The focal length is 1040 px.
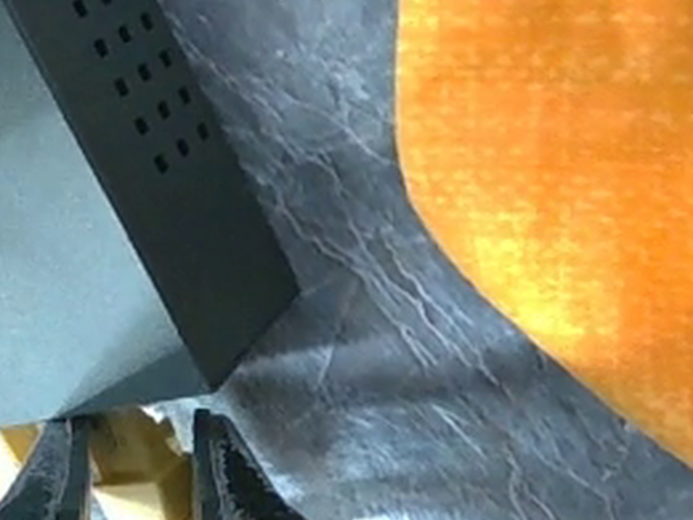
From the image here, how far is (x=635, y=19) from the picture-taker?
0.099m

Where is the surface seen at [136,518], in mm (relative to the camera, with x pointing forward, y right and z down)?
(144, -30, 37)

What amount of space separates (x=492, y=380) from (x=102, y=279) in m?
0.050

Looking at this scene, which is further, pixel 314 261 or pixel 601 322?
pixel 314 261

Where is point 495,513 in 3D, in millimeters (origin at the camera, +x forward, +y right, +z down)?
(141, 19, 34)

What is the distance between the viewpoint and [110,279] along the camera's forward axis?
0.385ft

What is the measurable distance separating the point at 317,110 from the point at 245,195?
0.051ft

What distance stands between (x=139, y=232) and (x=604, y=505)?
0.217ft

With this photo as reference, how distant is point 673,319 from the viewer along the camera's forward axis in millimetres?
100

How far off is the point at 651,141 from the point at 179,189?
53mm

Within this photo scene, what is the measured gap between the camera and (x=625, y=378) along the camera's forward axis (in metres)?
0.103

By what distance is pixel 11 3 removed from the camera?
0.350 feet

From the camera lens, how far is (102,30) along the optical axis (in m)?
0.119

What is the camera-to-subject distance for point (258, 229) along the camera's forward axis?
13.5 centimetres

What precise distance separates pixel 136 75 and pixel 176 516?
6.2 centimetres

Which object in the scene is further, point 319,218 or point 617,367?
point 319,218

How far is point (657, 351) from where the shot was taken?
101 millimetres

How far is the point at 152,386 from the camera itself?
12.2 cm

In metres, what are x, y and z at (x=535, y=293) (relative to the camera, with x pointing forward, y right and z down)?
(0.105, 0.018, 0.003)

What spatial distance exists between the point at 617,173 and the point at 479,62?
0.65 inches

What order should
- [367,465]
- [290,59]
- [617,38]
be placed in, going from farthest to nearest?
[367,465] → [290,59] → [617,38]

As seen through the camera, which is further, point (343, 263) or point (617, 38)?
point (343, 263)

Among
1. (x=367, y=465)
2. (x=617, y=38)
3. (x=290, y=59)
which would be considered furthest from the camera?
(x=367, y=465)
